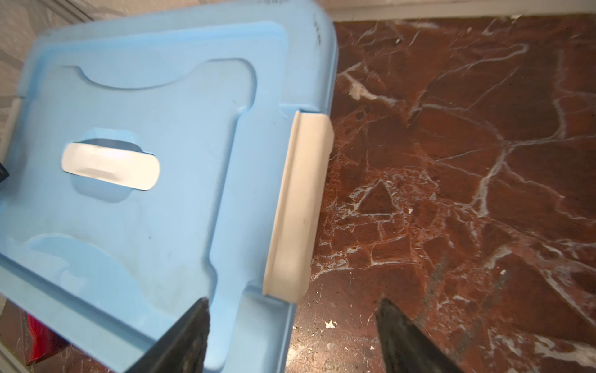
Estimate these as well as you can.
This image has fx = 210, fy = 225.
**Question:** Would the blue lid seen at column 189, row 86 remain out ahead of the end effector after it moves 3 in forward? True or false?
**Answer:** True.

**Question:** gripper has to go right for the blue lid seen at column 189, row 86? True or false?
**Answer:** False.

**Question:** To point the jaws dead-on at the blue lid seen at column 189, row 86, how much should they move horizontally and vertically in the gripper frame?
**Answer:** Left by 2.8 in; up by 3.2 in.

